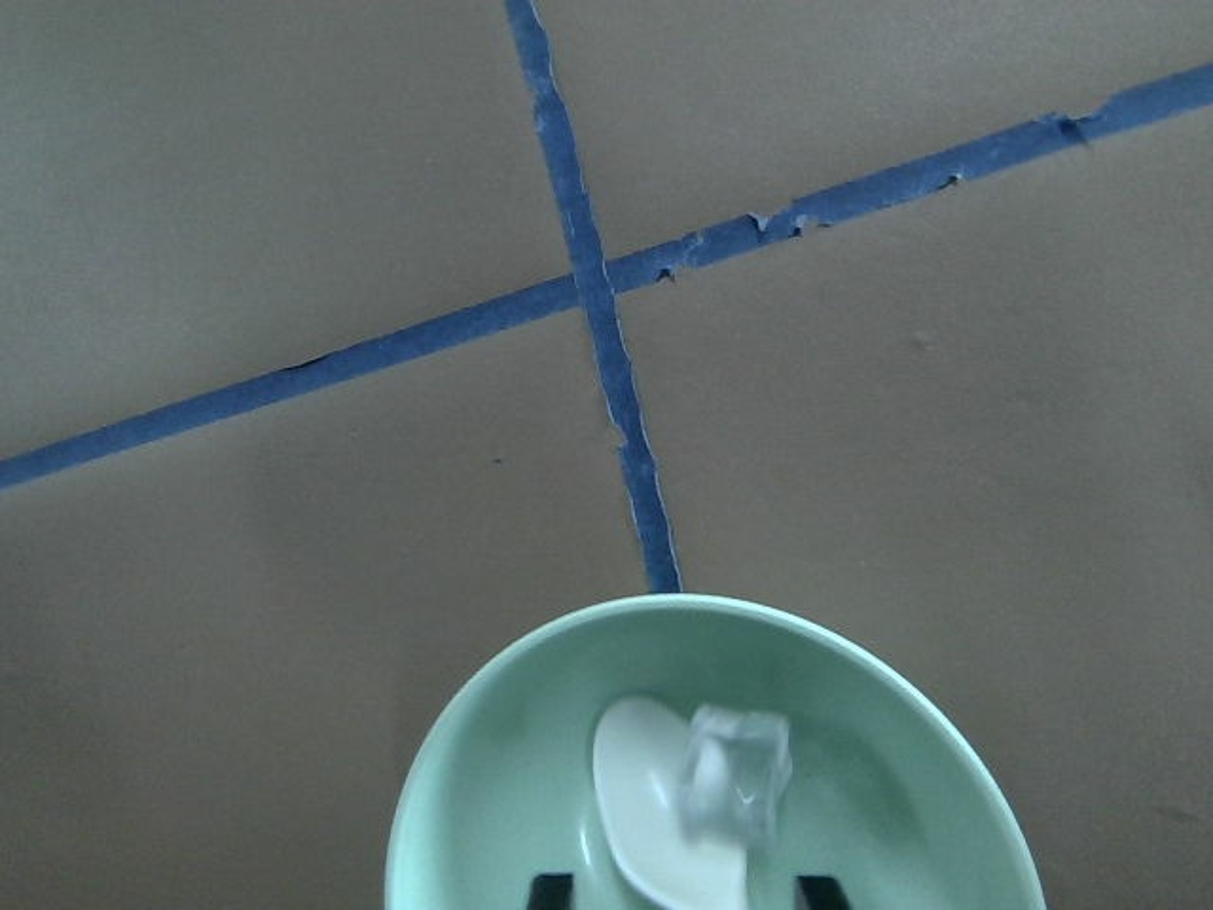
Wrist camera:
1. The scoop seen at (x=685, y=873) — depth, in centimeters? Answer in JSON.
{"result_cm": 21.2}
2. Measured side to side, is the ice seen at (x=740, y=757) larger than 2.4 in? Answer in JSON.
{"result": false}
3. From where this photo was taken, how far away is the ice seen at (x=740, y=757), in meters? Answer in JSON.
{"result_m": 0.215}
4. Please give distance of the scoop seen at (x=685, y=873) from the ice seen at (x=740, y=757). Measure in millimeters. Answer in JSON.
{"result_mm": 31}
